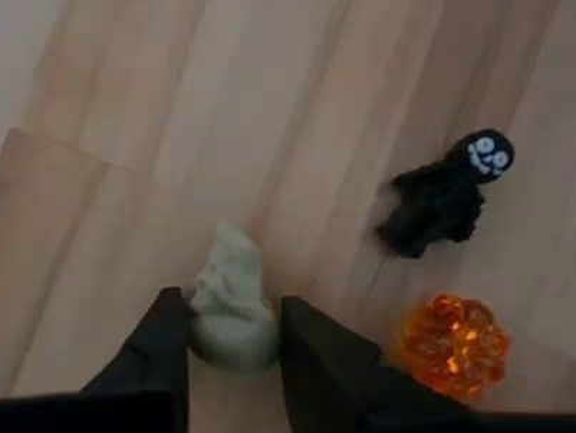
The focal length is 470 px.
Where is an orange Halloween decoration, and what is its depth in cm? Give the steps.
Pixel: (454, 344)
Edges: (427, 306), (480, 389)
Apparent size = sqrt((480 - 427)^2 + (389 - 306)^2) = 98 px
True size: about 2.1 cm
Depth = focal length * true size / apparent size = 470 * 2.1 / 98 = 10.1 cm
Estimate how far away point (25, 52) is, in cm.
11.3
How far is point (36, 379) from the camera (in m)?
0.110
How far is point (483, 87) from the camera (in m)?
0.116
